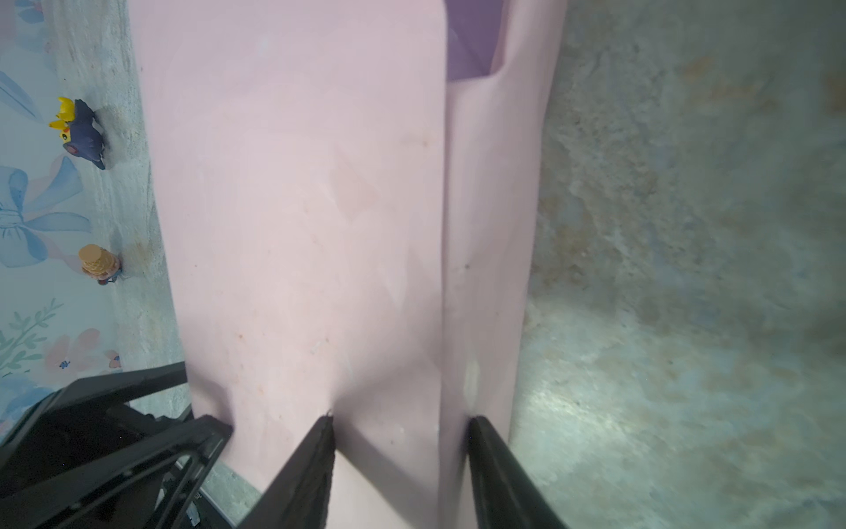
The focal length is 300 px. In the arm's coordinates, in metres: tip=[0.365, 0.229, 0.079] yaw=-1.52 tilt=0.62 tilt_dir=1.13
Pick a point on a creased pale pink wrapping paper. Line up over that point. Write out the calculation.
Creased pale pink wrapping paper: pixel (345, 177)
Where the gripper would land: (406, 433)
Offset right in the picture ≈ -0.006 m
Offset up in the picture ≈ 0.073 m
Picture right, in the arm's axes = (cos(yaw), sin(yaw)) = (cos(-1.52), sin(-1.52)) = (0.051, -0.999)
Picture up, in the arm's axes = (-sin(yaw), cos(yaw)) = (0.999, 0.051)
Move = offset right * picture right + offset up * picture up = -0.006 * (0.051, -0.999) + 0.073 * (0.999, 0.051) = (0.073, 0.010) m
New position = tip + move = (0.365, 0.229) + (0.073, 0.010) = (0.438, 0.239) m
Length of the move = sqrt(0.073^2 + 0.010^2) = 0.074 m
Lined up before moving (within 0.02 m)? 0.074 >= 0.02, so no
